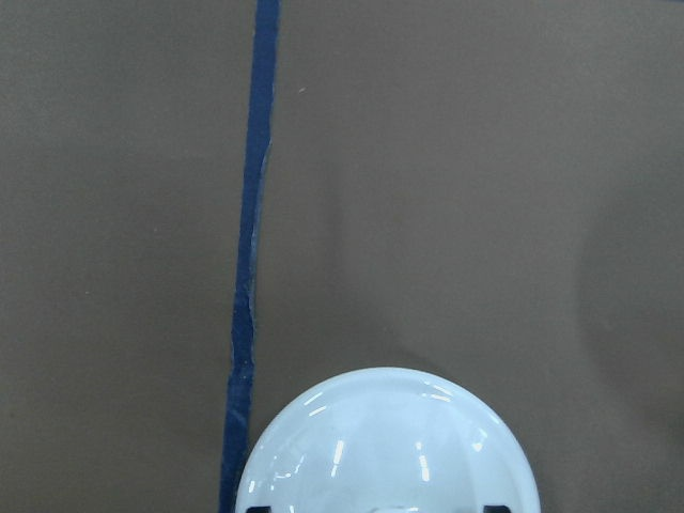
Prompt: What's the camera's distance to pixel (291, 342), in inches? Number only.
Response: 7.5

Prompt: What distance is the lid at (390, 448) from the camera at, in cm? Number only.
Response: 17.5

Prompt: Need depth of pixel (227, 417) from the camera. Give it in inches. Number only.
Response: 7.5

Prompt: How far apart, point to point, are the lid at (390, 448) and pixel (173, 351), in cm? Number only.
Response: 8.9

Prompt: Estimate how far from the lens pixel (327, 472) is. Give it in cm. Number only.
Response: 17.4

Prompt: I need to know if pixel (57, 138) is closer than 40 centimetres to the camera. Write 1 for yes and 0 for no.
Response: 1

